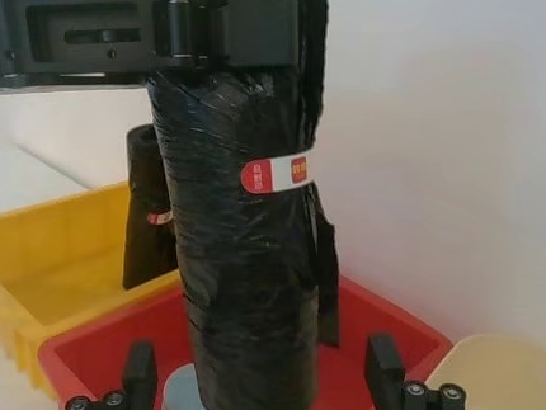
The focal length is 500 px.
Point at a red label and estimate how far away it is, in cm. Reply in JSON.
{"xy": [276, 173], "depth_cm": 14.7}
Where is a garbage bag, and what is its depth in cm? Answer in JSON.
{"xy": [239, 284], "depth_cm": 16.0}
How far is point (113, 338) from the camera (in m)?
0.345
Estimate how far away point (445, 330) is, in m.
0.415
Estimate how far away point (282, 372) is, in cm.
17.2
